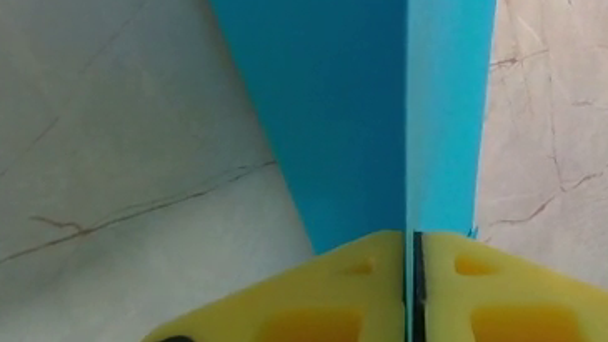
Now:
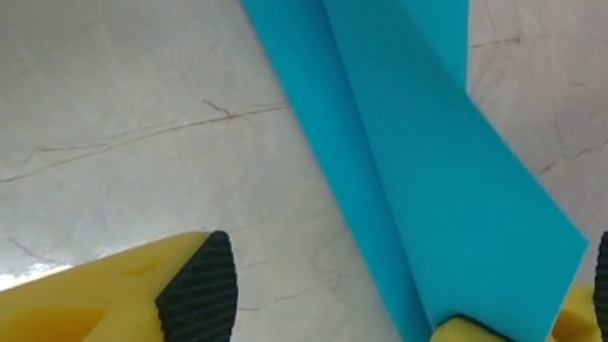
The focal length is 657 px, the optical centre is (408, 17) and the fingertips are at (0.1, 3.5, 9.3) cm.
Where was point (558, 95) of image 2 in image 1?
[559, 120]
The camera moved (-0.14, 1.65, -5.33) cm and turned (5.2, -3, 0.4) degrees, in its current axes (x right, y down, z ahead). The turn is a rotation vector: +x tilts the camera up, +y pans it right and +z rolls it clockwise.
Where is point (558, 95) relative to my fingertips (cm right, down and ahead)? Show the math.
Same point in image 1: (559, 120)
Lens distortion: small
With the camera's turn undone = (559, 120) rotated by (-5.2, 3, -0.4) degrees = (600, 183)
Parallax in y = 183 − 95 = 88 px
Pixels from centre = 183 − 17 = 166 px
Depth = (focal length × move down − pixels from centre × move ahead) / parallax = (657 × 1.65 − 166 × (-5.33)) / 88 = (1084.05 − (-884.78)) / 88 = 1968.83 / 88 = 22.4 cm
Right of the camera = (x − centre x) × depth / focal length = (558 − 408) × 22.4 / 657 = 5.1 cm
Down from the camera = (y − centre y) × depth / focal length = (95 − 17) × 22.4 / 657 = 2.7 cm
Offset = (right, down, depth) − fingertips = (5.1, 2.7, 22.4) − (0.1, 3.5, 9.3) = (5.0, -0.8, 13.1) cm
Between the fingers? no
